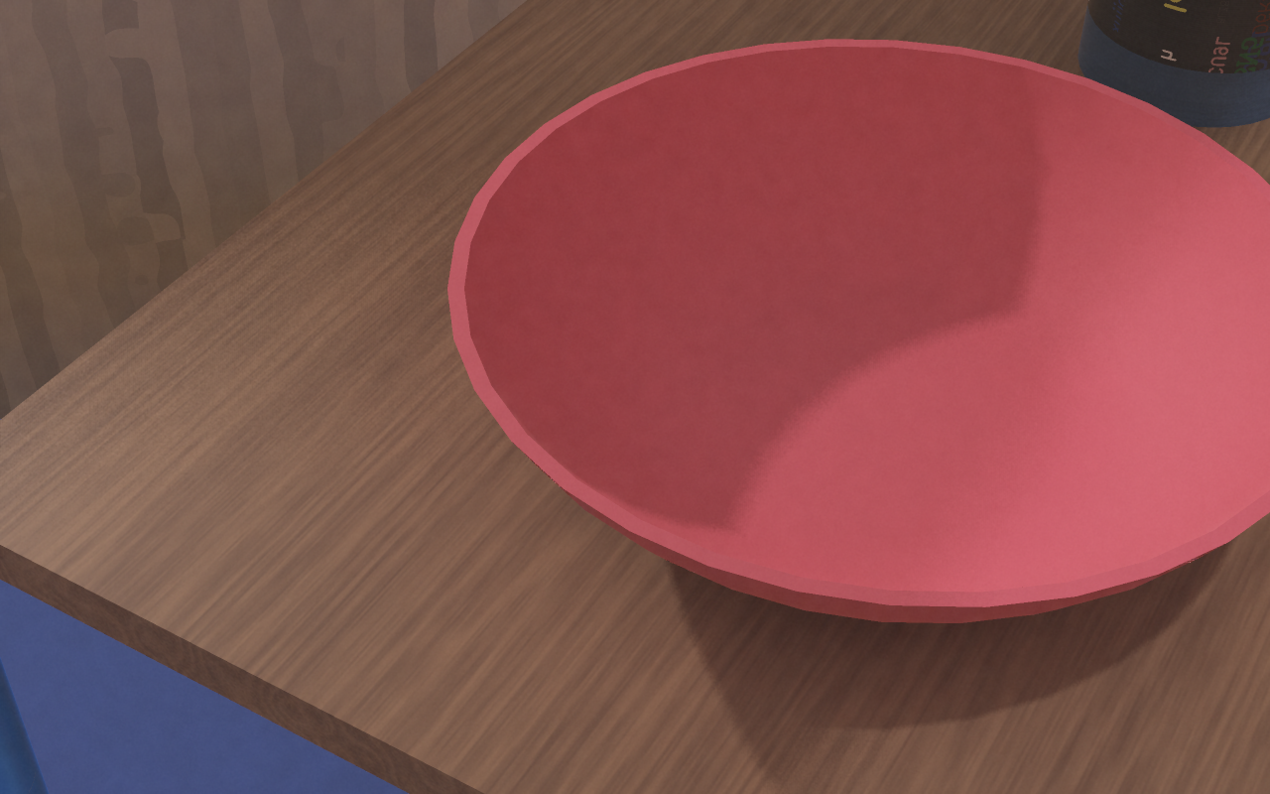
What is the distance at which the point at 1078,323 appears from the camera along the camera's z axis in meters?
0.37

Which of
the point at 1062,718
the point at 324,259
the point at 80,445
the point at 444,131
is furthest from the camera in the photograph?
the point at 444,131

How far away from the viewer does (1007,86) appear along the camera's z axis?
1.256ft

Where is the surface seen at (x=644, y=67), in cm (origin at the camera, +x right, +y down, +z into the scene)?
(0.2, -8.2, 45.1)

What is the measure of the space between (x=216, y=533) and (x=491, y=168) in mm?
124

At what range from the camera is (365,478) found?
0.34 metres

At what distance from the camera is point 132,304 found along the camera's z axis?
0.94 m

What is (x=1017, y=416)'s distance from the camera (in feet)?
1.15

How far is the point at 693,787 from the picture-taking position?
0.956ft

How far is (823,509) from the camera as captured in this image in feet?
1.09

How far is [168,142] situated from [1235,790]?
69.7 centimetres

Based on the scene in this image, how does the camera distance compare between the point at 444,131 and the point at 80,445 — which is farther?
the point at 444,131

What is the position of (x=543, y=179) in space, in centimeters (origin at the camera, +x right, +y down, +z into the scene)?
(-1.8, -4.3, 36.0)

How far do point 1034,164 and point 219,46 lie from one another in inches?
22.00

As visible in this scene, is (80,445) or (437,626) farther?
(80,445)

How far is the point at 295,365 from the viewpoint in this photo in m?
0.37

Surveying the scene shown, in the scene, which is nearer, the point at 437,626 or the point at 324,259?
the point at 437,626

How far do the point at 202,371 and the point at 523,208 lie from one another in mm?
73

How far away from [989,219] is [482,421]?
0.12 m

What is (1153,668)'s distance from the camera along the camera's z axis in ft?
1.02

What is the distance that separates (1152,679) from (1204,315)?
0.08 m

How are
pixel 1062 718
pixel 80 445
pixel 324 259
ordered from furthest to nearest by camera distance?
pixel 324 259, pixel 80 445, pixel 1062 718

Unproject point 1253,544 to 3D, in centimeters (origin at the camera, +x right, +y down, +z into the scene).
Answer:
(11.3, 2.7, 33.1)
